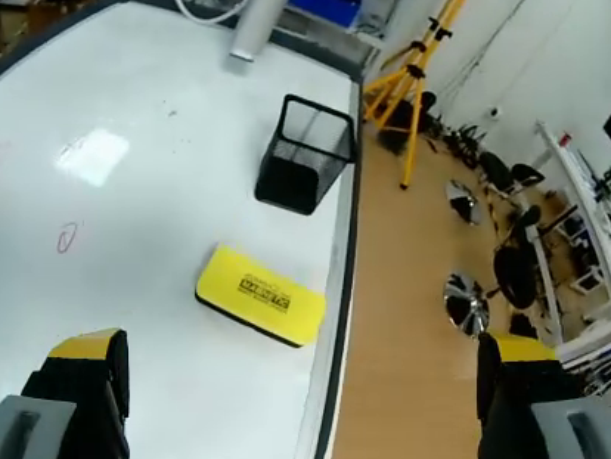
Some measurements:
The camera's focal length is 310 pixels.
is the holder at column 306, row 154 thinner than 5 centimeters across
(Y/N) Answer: N
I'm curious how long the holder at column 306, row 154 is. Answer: 12.2 centimeters
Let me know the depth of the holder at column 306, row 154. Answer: 28.6 centimeters
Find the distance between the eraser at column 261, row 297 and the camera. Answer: 25.0 centimeters
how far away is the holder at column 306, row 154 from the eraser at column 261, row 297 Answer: 13.4 centimeters
